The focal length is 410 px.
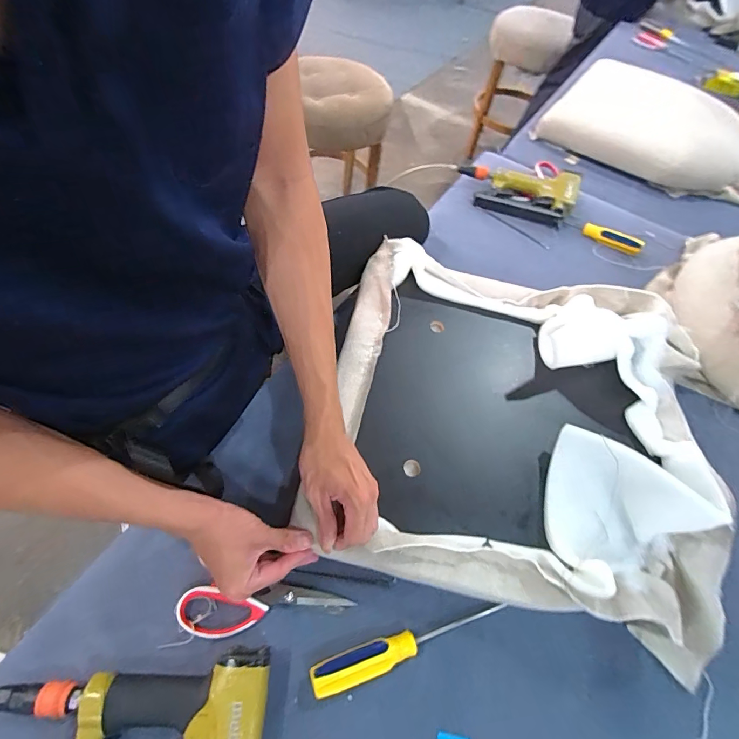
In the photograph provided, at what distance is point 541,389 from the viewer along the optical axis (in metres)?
0.59

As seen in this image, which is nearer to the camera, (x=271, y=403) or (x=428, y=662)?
(x=428, y=662)

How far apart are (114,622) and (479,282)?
0.64 m

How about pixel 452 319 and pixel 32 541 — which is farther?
pixel 32 541

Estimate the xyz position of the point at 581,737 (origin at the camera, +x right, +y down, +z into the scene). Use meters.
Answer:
(0.218, 0.382, 0.425)

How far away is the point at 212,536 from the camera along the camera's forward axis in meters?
0.39

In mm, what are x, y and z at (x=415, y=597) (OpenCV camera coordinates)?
(51, 264, 472)

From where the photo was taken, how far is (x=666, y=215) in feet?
3.12

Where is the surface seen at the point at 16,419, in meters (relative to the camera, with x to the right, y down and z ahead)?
(-0.267, 0.038, 0.299)

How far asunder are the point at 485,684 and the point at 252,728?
0.25m

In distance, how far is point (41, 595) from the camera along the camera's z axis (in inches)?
40.07

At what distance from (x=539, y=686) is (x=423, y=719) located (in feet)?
0.43

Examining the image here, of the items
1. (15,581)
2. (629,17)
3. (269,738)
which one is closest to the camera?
(269,738)

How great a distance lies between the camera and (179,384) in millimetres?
376

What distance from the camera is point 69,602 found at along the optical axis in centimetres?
44.1

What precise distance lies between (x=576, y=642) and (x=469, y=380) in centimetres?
33.5

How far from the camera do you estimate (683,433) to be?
0.55 metres

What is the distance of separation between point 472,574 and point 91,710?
1.280 feet

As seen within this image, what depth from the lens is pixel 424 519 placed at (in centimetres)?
46.8

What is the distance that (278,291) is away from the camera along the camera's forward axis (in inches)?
15.62

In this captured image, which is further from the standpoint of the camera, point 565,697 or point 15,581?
point 15,581

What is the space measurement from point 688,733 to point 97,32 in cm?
74.3

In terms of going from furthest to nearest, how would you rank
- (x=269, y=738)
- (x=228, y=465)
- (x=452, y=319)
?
(x=452, y=319) > (x=228, y=465) > (x=269, y=738)
